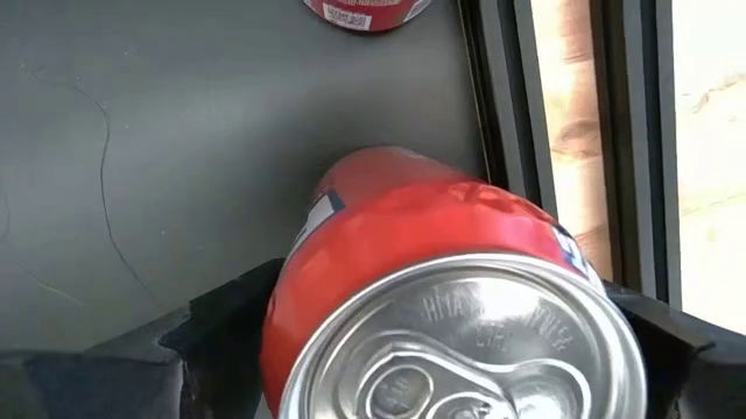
Q1. Across and up/down, how far is the red Coca-Cola can @ (385, 18) from where the TCP is pointing? (Unit: centimetres) Answer in a sentence.
A1. To center the red Coca-Cola can @ (385, 18) on the tool axis, the gripper moves 0.8 cm left and 7.3 cm up.

Q2. Hey, is the red soda can @ (444, 318) within 7.8 cm of your fingertips right now?
A2. yes

Q3. Which side of the fingers is the silver can @ (480, 338) on, and how far over? (Unit: centimetres) Answer in a sentence.
A3. The left/right gap between the gripper fingers and the silver can @ (480, 338) measures 0.6 cm right.

Q4. In the approach direction, what's the distance between the fingertips and the red Coca-Cola can @ (385, 18)? (Unit: centimetres) Answer in a sentence.
A4. Only counting the approach direction, the red Coca-Cola can @ (385, 18) is forward of the fingertip plane by 5.1 cm.

